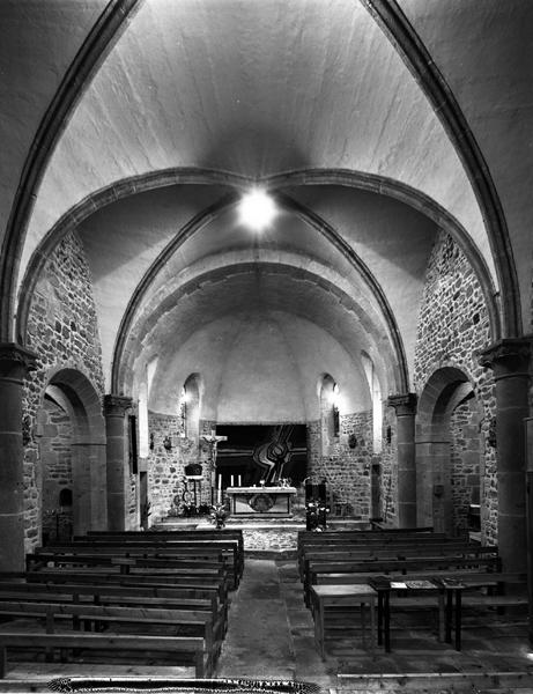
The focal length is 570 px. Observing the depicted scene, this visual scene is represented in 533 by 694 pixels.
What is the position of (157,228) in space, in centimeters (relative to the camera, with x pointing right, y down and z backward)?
(-257, -281, -1340)

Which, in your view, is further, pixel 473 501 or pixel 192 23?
pixel 473 501

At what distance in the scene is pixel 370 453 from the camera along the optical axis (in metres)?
19.9

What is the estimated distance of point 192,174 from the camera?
11406 millimetres

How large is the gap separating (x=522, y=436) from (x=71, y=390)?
9924 mm

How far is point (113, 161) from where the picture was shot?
10211mm

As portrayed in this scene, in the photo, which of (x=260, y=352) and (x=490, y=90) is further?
(x=260, y=352)

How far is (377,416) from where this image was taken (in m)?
19.8

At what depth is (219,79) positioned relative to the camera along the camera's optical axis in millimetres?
8883

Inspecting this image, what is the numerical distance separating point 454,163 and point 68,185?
6665mm

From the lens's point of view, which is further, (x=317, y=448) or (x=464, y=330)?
(x=317, y=448)

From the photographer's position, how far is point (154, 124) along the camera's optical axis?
31.6 ft

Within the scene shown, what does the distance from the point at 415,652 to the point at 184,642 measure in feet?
10.5

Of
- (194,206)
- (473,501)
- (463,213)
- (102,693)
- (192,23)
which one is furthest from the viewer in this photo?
(473,501)

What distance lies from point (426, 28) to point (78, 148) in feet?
18.7

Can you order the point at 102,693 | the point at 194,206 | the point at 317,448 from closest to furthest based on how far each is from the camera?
1. the point at 102,693
2. the point at 194,206
3. the point at 317,448

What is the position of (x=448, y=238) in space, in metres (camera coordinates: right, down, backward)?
(4.03, -2.40, -12.58)

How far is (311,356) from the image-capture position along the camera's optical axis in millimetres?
22641

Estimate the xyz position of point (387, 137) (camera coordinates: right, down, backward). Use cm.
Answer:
(213, -368, -993)

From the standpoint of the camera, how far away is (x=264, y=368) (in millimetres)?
23562

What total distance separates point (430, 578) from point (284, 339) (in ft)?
52.6

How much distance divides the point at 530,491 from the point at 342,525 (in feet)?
38.4

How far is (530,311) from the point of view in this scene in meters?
8.87
